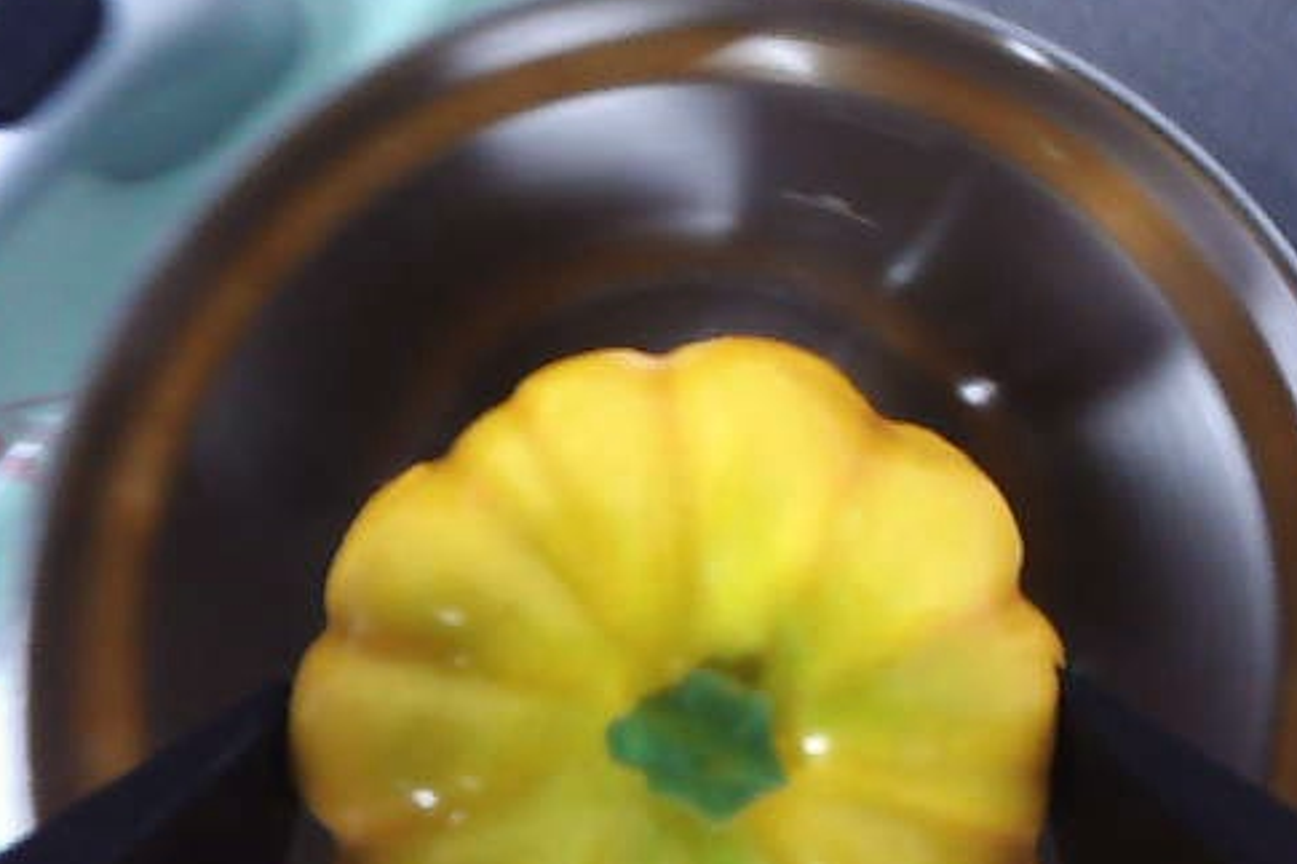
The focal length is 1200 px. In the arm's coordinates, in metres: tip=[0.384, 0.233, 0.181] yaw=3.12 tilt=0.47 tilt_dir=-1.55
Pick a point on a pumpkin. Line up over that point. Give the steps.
Pumpkin: pixel (685, 694)
Where the gripper would land: (678, 719)
Offset right in the image ≈ 0.001 m
Offset up in the image ≈ 0.006 m
Image right, in the arm's axes = (cos(yaw), sin(yaw)) = (cos(3.12), sin(3.12)) = (-1.000, 0.022)
Image up, in the arm's axes = (-sin(yaw), cos(yaw)) = (-0.022, -1.000)
Move = offset right × image right + offset up × image up = 0.001 × (-1.000, 0.022) + 0.006 × (-0.022, -1.000) = (-0.001, -0.006) m
New position = tip + move = (0.384, 0.233) + (-0.001, -0.006) = (0.383, 0.227) m
Distance to move = √((-0.001)² + (-0.006)²) = 0.006 m
Lined up already (within 0.02 m)? 0.006 < 0.02, so yes
